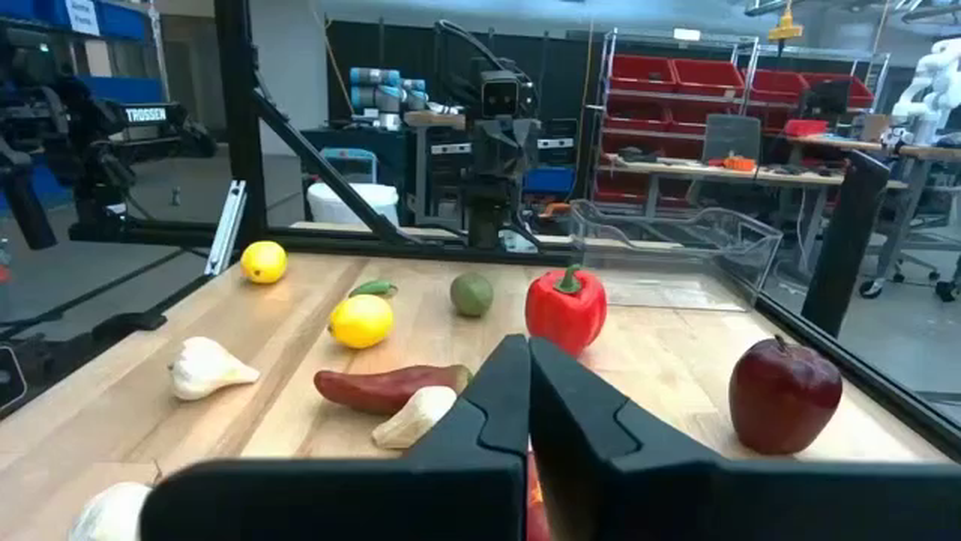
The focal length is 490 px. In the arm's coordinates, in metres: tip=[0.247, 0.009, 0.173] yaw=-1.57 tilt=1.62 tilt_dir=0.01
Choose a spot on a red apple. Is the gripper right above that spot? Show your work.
Red apple: at (786, 382)
Spot straight below the gripper: below the image
Gap right in the image ≈ 0.205 m
Gap up in the image ≈ 0.207 m
Image right, in the arm's axes = (cos(yaw), sin(yaw)) = (cos(-1.57), sin(-1.57)) = (0.001, -1.000)
Image up, in the arm's axes = (-sin(yaw), cos(yaw)) = (1.000, 0.001)
Move = gap right * image right + gap up * image up = 0.205 * (0.001, -1.000) + 0.207 * (1.000, 0.001) = (0.207, -0.205) m
New position = tip + move = (0.247, 0.009) + (0.207, -0.205) = (0.454, -0.196) m
Distance to move = sqrt(0.207^2 + (-0.205)^2) = 0.291 m
Lined up (within 0.02 m)? 0.291 >= 0.02, so no
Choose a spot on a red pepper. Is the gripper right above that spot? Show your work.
Red pepper: at (565, 310)
Spot straight below the gripper: below the image
Gap right in the image ≈ 0.067 m
Gap up in the image ≈ 0.335 m
Image right, in the arm's axes = (cos(yaw), sin(yaw)) = (cos(-1.57), sin(-1.57)) = (0.001, -1.000)
Image up, in the arm's axes = (-sin(yaw), cos(yaw)) = (1.000, 0.001)
Move = gap right * image right + gap up * image up = 0.067 * (0.001, -1.000) + 0.335 * (1.000, 0.001) = (0.335, -0.067) m
New position = tip + move = (0.247, 0.009) + (0.335, -0.067) = (0.582, -0.058) m
Distance to move = sqrt(0.335^2 + (-0.067)^2) = 0.342 m
Lined up (within 0.02 m)? 0.342 >= 0.02, so no
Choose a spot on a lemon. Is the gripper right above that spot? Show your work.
Lemon: at (362, 317)
Spot straight below the gripper: below the image
Gap right in the image ≈ -0.126 m
Gap up in the image ≈ 0.332 m
Image right, in the arm's axes = (cos(yaw), sin(yaw)) = (cos(-1.57), sin(-1.57)) = (0.001, -1.000)
Image up, in the arm's axes = (-sin(yaw), cos(yaw)) = (1.000, 0.001)
Move = gap right * image right + gap up * image up = -0.126 * (0.001, -1.000) + 0.332 * (1.000, 0.001) = (0.332, 0.126) m
New position = tip + move = (0.247, 0.009) + (0.332, 0.126) = (0.579, 0.135) m
Distance to move = sqrt(0.332^2 + 0.126^2) = 0.355 m
Lined up (within 0.02 m)? 0.355 >= 0.02, so no
